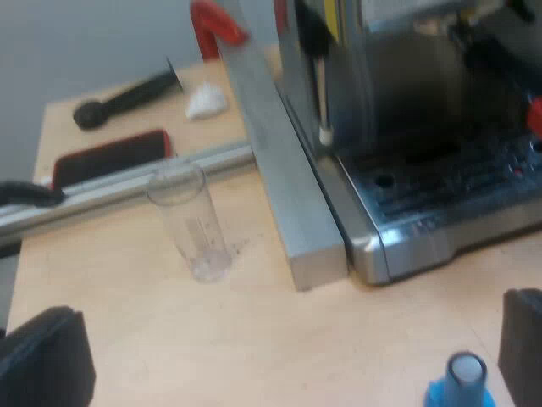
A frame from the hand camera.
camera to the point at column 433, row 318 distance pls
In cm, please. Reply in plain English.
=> Roughly 43.8 cm.
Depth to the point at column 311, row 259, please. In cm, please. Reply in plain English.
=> Close to 45.1 cm.
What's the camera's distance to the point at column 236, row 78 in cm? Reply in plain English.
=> The point at column 236, row 78 sits about 66.0 cm away.
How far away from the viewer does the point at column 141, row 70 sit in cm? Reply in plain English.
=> It's about 92.6 cm away.
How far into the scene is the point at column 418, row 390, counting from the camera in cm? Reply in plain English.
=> Roughly 39.9 cm.
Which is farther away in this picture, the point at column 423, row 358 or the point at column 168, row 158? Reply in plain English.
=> The point at column 168, row 158 sits farther back.
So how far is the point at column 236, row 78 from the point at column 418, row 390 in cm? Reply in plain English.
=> About 43.7 cm, straight-line.
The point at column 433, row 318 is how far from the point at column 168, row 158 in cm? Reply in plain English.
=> Best guess: 36.1 cm.
